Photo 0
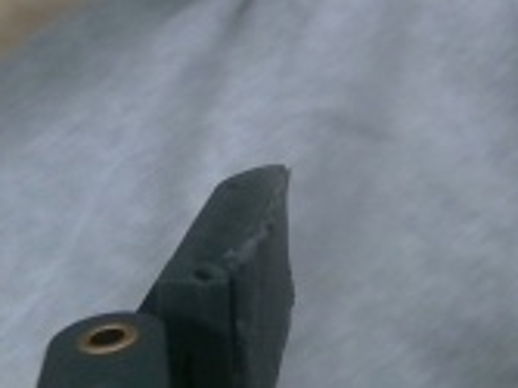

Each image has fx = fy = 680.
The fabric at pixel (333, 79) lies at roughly 0.185 meters from the camera.
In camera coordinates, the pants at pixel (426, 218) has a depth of 0.166 meters.
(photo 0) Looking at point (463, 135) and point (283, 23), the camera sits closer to point (463, 135).
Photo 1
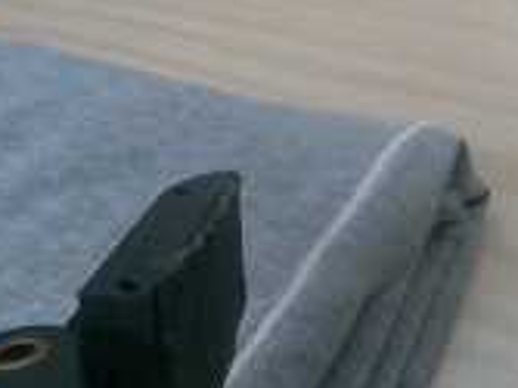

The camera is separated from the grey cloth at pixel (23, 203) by 0.170 meters.
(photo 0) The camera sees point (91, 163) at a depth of 0.201 meters.
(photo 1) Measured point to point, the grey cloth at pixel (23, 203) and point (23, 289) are 0.029 meters apart.
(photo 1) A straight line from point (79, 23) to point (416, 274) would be 0.165 meters long.
